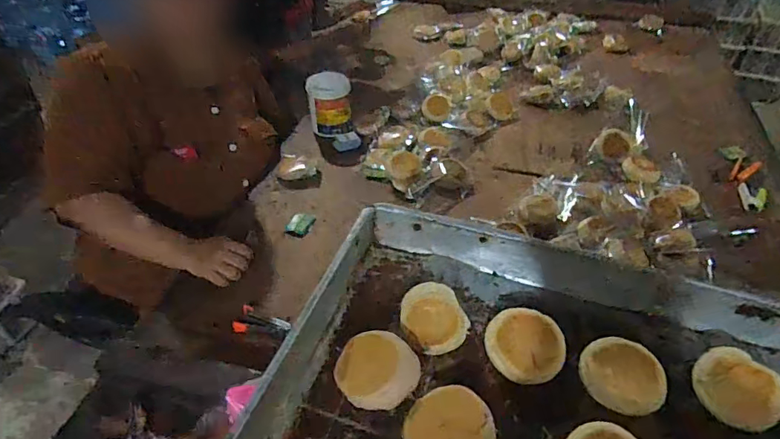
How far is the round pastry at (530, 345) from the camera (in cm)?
50.8
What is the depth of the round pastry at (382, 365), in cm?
48.2
